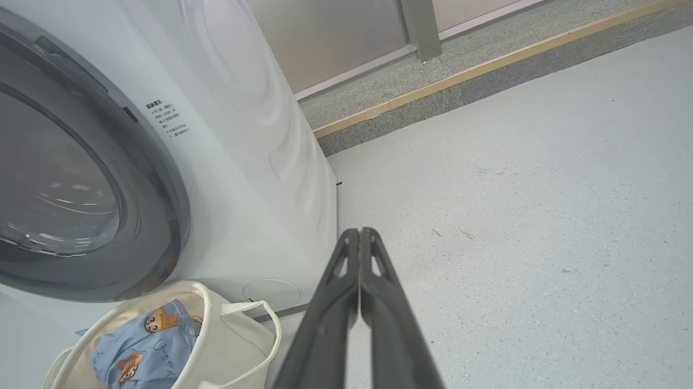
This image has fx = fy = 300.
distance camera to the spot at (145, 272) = 506 millimetres
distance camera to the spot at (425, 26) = 1122 millimetres
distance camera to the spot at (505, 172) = 749 millimetres
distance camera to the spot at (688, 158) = 572 millimetres
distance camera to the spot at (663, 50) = 867 millimetres
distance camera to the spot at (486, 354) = 465 millimetres
